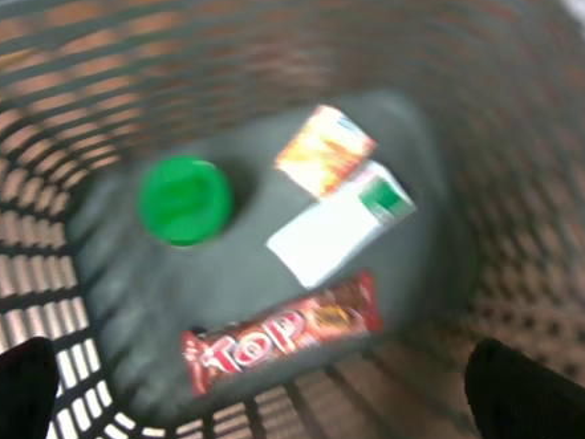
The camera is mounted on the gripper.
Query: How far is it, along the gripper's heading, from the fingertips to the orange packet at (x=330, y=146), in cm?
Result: Approx. 30.3 cm.
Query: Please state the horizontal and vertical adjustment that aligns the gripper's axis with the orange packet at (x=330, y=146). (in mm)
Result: 64 mm right and 49 mm down.
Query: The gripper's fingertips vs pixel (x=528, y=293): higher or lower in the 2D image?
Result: Lower.
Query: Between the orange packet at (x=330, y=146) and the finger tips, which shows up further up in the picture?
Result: The orange packet at (x=330, y=146).
